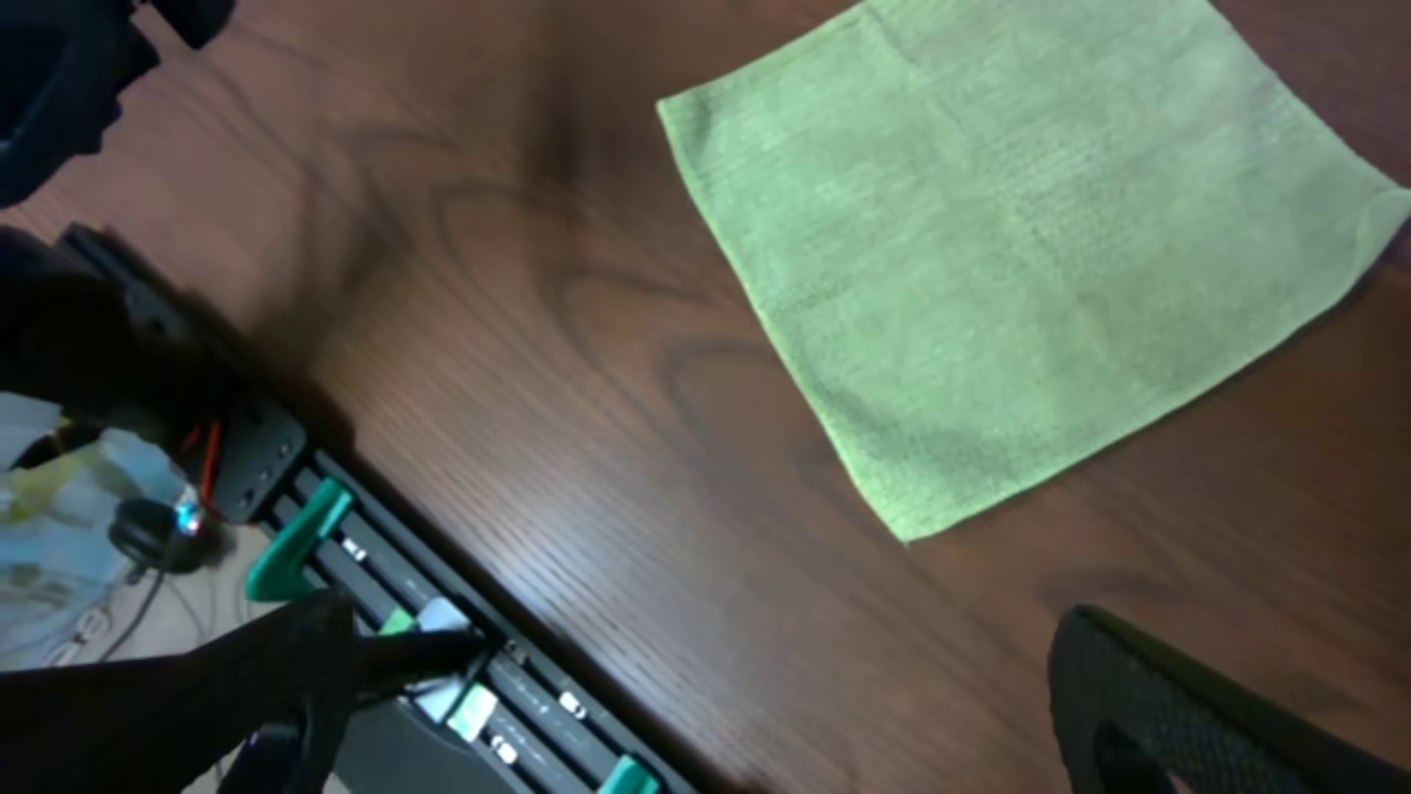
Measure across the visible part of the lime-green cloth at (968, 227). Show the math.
Real span ≈ 30.1 cm
Opposite edges: (770, 337), (1262, 65)
Apparent span = √((1262 − 770)² + (337 − 65)²) = 562 px
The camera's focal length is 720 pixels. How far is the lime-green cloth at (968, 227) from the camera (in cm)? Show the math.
Depth = focal length × real span / apparent span = 720 × 30.1 / 562 = 38.6 cm
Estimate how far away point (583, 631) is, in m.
0.387
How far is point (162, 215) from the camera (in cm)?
54.0
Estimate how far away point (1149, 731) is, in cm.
7.2
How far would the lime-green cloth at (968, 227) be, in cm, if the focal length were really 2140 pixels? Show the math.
Depth = focal length × real span / apparent span = 2140 × 30.1 / 562 = 114.6 cm
